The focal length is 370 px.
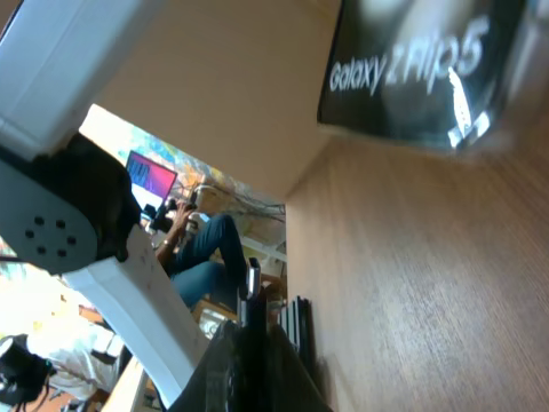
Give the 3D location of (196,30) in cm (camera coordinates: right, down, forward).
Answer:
(-14.2, -31.8, 66.3)

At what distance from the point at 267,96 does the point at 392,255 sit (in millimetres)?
425

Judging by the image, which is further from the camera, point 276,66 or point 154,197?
point 154,197

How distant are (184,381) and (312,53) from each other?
59.4 centimetres

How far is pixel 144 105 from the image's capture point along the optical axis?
0.720 metres

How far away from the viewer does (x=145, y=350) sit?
31.6cm

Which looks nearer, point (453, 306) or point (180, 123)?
point (453, 306)

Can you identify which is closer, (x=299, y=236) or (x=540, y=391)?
(x=540, y=391)

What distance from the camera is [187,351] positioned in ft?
1.087

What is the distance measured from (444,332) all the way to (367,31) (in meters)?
0.328

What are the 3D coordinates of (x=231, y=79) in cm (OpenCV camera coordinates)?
(-8.4, -24.4, 71.4)

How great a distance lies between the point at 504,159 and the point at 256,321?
372mm

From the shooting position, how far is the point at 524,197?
0.332m

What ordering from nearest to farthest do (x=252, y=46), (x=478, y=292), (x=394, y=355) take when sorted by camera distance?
(x=478, y=292), (x=394, y=355), (x=252, y=46)

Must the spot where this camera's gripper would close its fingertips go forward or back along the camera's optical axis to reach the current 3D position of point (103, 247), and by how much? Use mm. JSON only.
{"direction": "forward", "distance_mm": 154}

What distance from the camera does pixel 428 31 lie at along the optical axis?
66 millimetres

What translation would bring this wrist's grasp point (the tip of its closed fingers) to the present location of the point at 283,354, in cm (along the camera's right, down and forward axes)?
(0.6, -0.5, -2.1)

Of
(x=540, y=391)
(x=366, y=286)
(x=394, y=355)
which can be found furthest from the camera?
(x=366, y=286)

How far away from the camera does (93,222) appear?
0.236 metres

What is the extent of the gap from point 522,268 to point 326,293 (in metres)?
0.290

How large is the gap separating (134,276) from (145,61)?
52.8cm

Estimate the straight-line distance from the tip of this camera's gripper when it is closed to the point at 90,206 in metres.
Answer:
0.189

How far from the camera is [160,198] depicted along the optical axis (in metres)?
2.149

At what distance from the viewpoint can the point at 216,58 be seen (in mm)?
691

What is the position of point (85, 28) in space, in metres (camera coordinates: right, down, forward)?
(-0.104, -0.097, 0.197)

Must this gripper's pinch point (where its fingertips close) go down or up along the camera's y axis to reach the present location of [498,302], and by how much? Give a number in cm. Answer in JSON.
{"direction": "down", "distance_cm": 4.5}

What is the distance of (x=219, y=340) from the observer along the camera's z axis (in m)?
0.080
